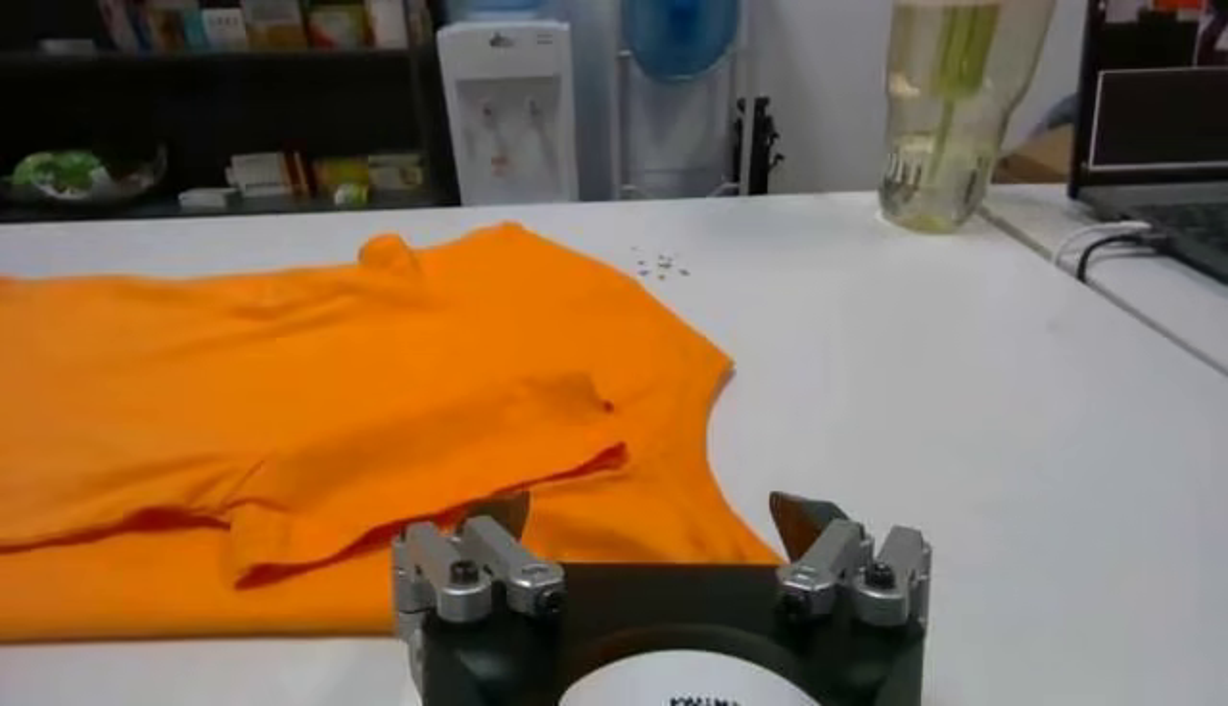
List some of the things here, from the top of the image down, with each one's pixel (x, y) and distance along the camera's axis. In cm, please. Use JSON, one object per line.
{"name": "small box", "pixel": [62, 47], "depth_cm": 157.0}
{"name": "black shelf", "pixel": [35, 60], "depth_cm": 151.5}
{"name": "white water dispenser", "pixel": [507, 83], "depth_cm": 144.6}
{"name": "black laptop", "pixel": [1152, 142], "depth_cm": 52.5}
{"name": "cardboard box", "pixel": [1044, 160], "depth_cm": 176.1}
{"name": "small box", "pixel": [386, 171], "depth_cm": 177.6}
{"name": "small box", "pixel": [194, 198], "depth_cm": 169.2}
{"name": "black shelf", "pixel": [152, 208], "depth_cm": 169.2}
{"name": "orange t-shirt", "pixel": [229, 455], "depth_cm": 29.2}

